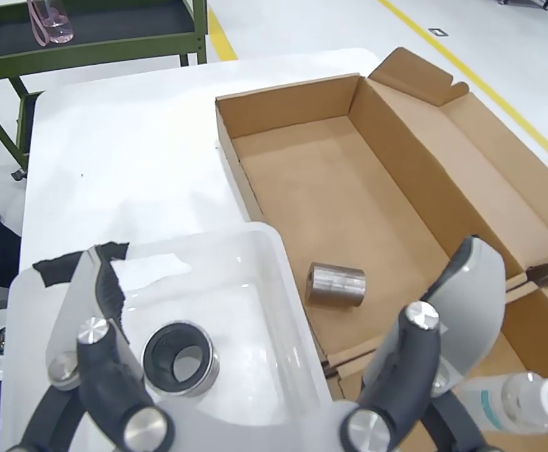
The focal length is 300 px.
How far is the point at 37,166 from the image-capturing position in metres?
0.373

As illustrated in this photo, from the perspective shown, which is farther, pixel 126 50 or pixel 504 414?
pixel 126 50

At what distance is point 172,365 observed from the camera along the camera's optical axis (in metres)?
0.239

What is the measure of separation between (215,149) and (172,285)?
200 millimetres

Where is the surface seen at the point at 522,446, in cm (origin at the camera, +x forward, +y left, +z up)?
(24.6, -22.3, -19.8)

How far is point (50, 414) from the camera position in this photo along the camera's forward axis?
2.92 inches

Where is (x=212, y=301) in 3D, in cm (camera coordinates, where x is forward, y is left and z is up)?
(29.9, 6.4, -7.7)

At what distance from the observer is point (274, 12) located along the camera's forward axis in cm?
194.4

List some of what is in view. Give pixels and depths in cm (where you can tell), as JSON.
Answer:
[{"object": "clear plastic bin", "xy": [282, 261]}, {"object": "green cart", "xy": [86, 55], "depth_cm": 75.9}, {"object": "short metal cylinder", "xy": [335, 284], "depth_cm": 28.1}, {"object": "pink bottle", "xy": [45, 4], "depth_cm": 75.7}, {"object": "dark metal ring", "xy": [180, 359]}, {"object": "small white spray bottle", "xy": [529, 402], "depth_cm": 17.2}]

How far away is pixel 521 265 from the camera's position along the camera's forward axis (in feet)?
0.873

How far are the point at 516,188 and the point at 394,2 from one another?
246.4 centimetres

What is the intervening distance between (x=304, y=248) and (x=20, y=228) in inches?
43.18

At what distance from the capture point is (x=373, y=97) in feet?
1.303

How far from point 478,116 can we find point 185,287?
0.524m

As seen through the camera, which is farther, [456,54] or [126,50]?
[456,54]

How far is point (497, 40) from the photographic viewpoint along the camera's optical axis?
1.986 m

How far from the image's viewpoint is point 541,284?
257 millimetres
